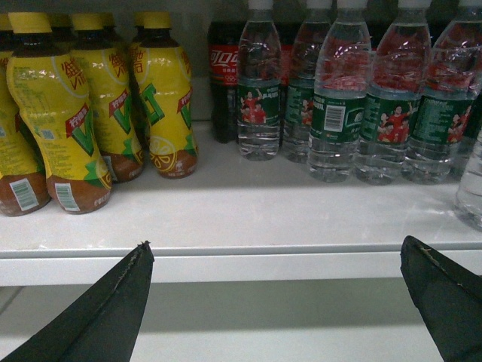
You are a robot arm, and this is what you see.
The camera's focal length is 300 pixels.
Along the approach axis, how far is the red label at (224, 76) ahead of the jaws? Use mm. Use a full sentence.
In the gripper's forward direction, the gap from the tips to the red label at (224, 76) measures 401 mm.
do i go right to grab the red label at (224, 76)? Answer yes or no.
no
